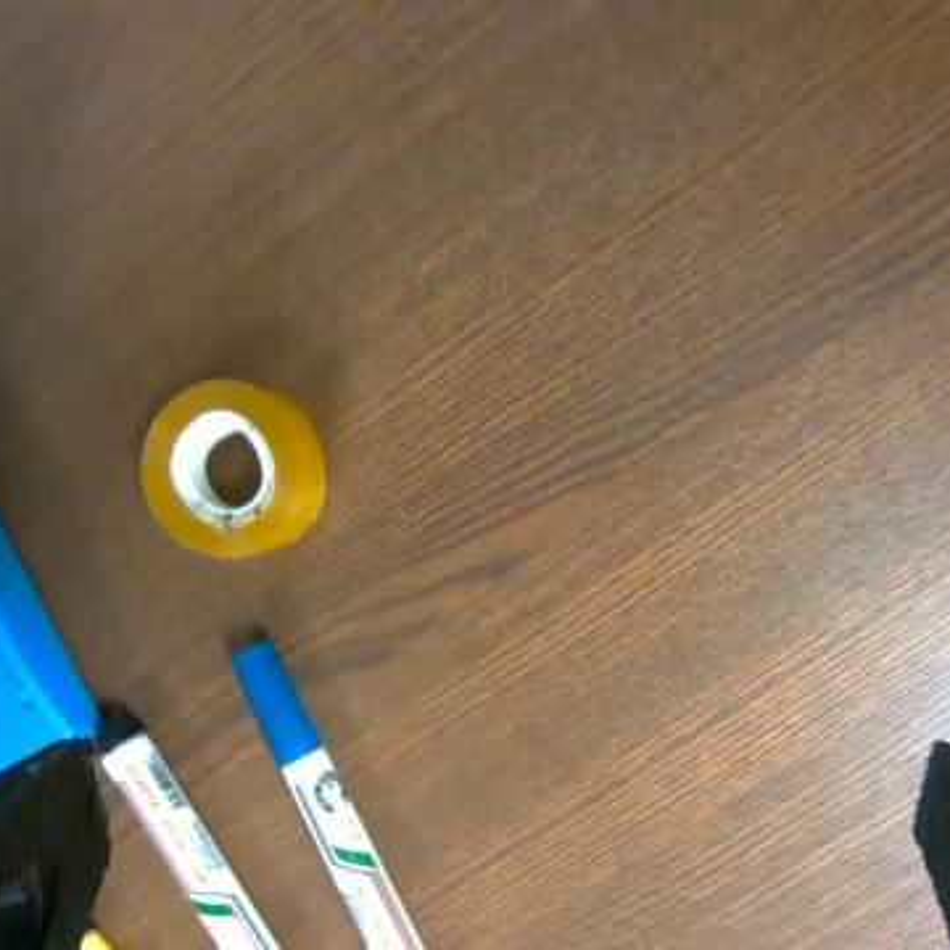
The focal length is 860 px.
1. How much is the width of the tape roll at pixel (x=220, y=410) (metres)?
0.057 m
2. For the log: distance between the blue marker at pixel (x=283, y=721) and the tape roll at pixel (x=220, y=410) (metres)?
0.100 m
